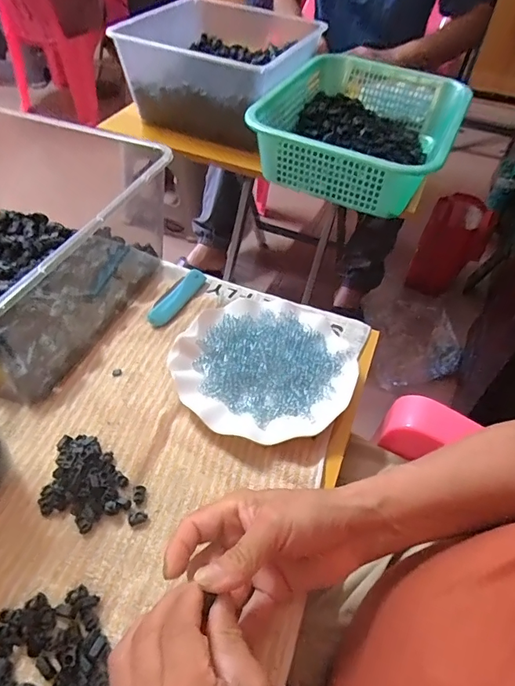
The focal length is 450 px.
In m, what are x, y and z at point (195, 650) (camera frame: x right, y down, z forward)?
(-0.033, 0.166, 0.231)

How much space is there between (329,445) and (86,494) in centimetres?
21.9

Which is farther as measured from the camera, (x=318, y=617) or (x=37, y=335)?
(x=37, y=335)

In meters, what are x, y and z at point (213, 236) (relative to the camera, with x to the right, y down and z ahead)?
(-0.122, -0.295, 1.276)

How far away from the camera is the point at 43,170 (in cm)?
159.7

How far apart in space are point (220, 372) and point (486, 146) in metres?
2.38

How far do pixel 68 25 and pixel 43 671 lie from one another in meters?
2.12

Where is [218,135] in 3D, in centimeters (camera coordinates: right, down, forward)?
(-7.1, -37.8, 84.3)

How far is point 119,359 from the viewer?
1.568ft

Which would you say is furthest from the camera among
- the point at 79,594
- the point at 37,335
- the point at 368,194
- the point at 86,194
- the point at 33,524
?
the point at 86,194

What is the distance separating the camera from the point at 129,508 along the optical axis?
36.8 cm

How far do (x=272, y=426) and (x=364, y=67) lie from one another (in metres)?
0.78

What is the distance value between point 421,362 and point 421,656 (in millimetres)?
963

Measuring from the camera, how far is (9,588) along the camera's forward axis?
1.065ft

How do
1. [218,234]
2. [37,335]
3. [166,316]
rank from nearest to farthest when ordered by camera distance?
[37,335], [166,316], [218,234]

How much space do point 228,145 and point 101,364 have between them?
55.9cm

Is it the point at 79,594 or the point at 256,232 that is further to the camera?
the point at 256,232

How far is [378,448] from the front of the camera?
0.48 meters

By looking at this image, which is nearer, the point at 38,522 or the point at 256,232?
the point at 38,522

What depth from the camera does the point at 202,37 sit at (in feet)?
3.16

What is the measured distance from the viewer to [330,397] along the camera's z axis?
0.44 meters

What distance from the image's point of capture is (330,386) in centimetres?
44.8

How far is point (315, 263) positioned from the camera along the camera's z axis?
4.204 feet
